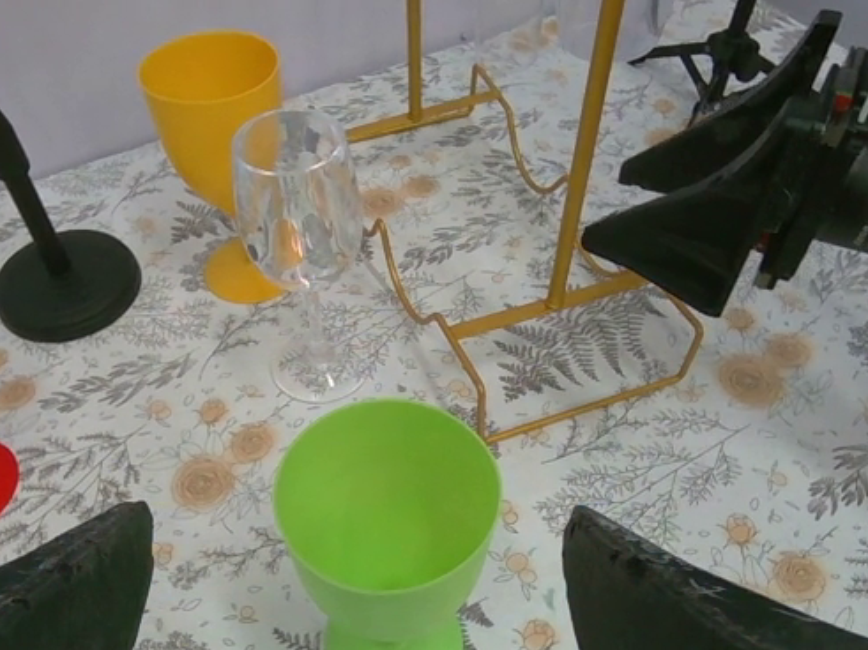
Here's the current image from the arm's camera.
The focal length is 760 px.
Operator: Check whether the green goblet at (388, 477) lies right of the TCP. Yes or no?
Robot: yes
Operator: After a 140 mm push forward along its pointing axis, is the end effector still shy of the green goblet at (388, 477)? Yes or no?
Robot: no
